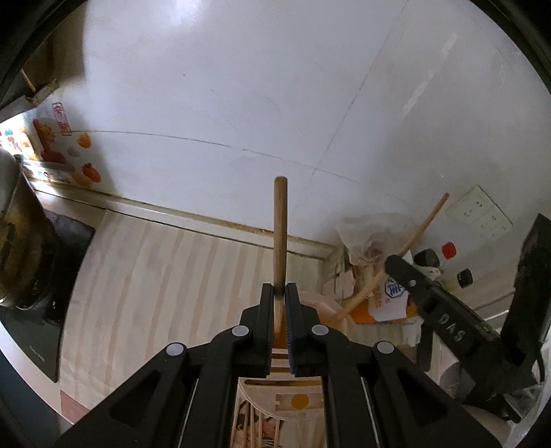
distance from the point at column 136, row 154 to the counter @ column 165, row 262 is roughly 21.7 centimeters
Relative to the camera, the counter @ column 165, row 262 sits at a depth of 38.0 centimeters.
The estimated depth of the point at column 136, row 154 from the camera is 26.6 centimeters.
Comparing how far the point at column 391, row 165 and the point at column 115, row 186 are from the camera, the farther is the point at column 115, row 186.
